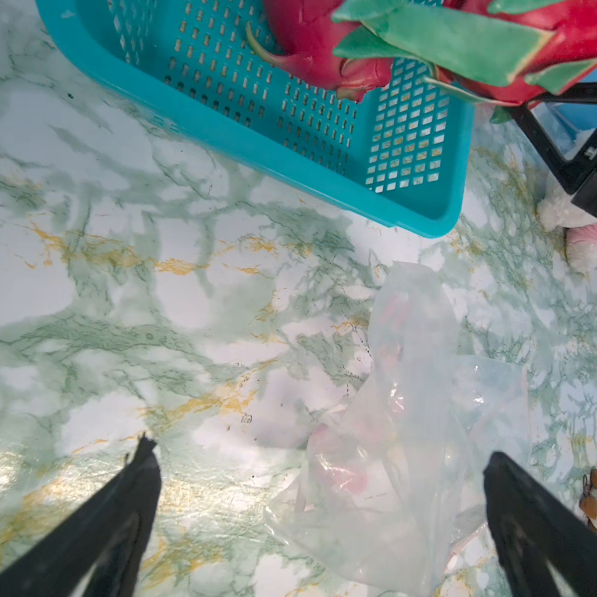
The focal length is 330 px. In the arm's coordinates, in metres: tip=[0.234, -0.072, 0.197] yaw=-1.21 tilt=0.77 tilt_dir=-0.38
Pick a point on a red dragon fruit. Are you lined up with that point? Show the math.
Red dragon fruit: pixel (306, 32)
Going straight down, the gripper lands at: (182, 370)
Error right in the image ≈ 0.061 m
Error up in the image ≈ 0.224 m
Image right, in the arm's axes = (cos(yaw), sin(yaw)) = (cos(-1.21), sin(-1.21)) = (0.353, -0.936)
Image up, in the arm's axes = (-sin(yaw), cos(yaw)) = (0.936, 0.353)
Move = error right * image right + error up * image up = 0.061 * (0.353, -0.936) + 0.224 * (0.936, 0.353) = (0.231, 0.022) m
New position = tip + move = (0.234, -0.072) + (0.231, 0.022) = (0.465, -0.050) m
Length of the move = sqrt(0.231^2 + 0.022^2) = 0.232 m
Lined up (within 0.02 m)? 0.232 >= 0.02, so no
